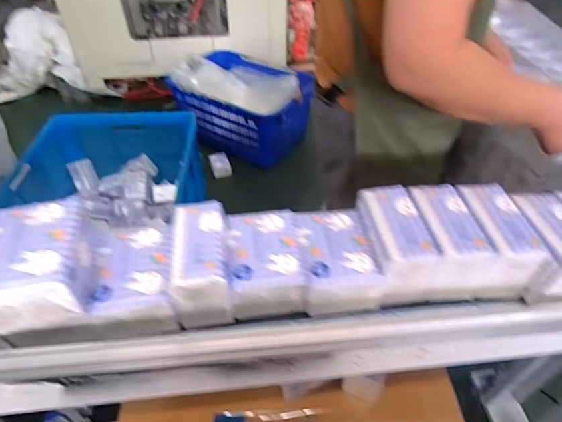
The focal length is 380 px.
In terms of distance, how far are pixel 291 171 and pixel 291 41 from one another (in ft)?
2.814

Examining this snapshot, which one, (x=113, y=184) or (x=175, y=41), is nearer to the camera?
(x=113, y=184)

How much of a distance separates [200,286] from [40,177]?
4.427ft

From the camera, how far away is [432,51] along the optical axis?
0.497m

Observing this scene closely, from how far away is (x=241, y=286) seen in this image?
0.421 meters

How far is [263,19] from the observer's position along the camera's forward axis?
217.1 centimetres

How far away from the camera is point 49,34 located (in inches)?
89.81

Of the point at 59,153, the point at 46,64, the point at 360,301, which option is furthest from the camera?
the point at 46,64

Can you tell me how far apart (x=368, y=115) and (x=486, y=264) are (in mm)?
348

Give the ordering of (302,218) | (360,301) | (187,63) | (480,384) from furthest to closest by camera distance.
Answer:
1. (187,63)
2. (480,384)
3. (302,218)
4. (360,301)

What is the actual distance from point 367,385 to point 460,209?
0.412m

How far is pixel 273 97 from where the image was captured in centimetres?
215.3

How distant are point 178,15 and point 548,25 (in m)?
2.060

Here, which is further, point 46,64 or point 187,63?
point 46,64

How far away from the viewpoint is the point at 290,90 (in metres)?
2.065

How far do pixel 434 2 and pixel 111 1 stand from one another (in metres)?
2.049

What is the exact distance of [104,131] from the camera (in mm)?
1606

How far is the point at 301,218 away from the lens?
49.7 cm

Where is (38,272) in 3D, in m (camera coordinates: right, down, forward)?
(-0.220, 0.056, 0.346)

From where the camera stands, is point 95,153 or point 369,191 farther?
point 95,153

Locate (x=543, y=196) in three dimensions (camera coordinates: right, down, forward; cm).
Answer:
(33.6, -1.8, 48.8)

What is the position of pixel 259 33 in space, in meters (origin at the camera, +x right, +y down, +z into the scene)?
(-0.123, -1.038, 2.226)

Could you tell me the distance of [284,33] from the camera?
2.227 metres
